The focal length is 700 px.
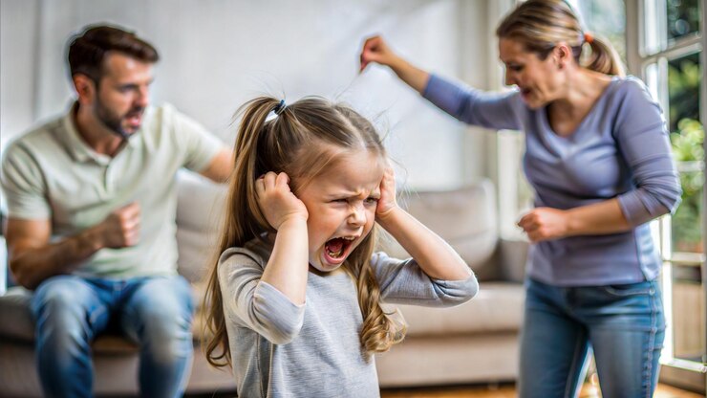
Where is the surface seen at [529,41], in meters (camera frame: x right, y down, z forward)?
(0.36, -0.32, 1.44)

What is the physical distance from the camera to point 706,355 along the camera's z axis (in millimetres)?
2295

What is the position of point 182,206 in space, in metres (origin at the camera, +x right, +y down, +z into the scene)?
(-0.73, 0.03, 2.98)

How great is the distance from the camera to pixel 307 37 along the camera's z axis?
11.9 ft

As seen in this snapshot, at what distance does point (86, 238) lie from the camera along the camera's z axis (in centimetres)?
182

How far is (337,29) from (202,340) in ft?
8.77

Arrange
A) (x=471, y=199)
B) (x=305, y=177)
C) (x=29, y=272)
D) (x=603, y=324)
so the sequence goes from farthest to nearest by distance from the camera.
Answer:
(x=471, y=199) → (x=29, y=272) → (x=603, y=324) → (x=305, y=177)

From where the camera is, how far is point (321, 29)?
3637mm

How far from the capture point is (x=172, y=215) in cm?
210

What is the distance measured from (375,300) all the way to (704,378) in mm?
1818

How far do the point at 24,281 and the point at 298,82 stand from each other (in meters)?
1.96

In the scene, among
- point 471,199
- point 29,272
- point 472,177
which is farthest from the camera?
point 472,177

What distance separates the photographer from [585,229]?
1.35m

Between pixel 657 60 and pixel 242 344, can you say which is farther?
pixel 657 60

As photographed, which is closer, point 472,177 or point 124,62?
point 124,62

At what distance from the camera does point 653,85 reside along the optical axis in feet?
8.63

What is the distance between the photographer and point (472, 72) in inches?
152

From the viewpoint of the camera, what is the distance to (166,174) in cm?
206

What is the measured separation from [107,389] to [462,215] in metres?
1.70

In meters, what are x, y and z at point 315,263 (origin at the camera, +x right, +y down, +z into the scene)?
(-0.06, 0.10, 1.04)

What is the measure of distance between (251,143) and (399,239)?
0.27 meters

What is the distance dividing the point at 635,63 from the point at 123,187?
192 cm

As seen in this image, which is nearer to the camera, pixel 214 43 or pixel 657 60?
pixel 657 60
